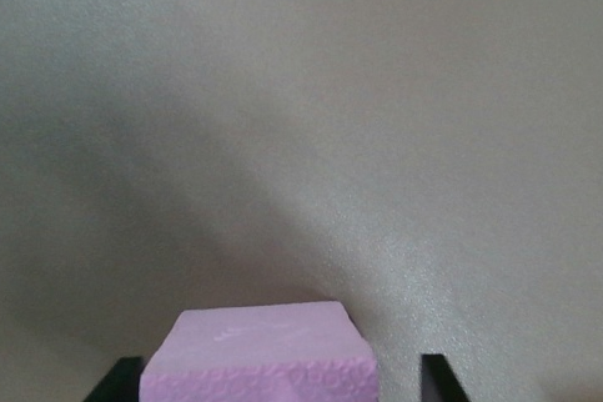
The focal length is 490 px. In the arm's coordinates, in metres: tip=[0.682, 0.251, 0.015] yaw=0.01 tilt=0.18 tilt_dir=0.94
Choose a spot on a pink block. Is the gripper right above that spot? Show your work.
Pink block: at (265, 398)
Going straight down, the gripper lands at: (284, 363)
Offset right in the picture ≈ -0.007 m
Offset up in the picture ≈ 0.007 m (measured in the arm's xy plane; from this camera angle, the point appears below the landing spot)
Picture right, in the arm's axes = (cos(yaw), sin(yaw)) = (cos(0.01), sin(0.01)) = (1.000, 0.010)
Picture up, in the arm's axes = (-sin(yaw), cos(yaw)) = (-0.010, 1.000)
Move = offset right · picture right + offset up · picture up = -0.007 · (1.000, 0.010) + 0.007 · (-0.010, 1.000) = (-0.007, 0.007) m
Target = tip + move = (0.682, 0.251) + (-0.007, 0.007) = (0.675, 0.258) m
Distance to move = √((-0.007)² + 0.007²) = 0.010 m
Lined up (within 0.02 m)? 0.010 < 0.02, so yes
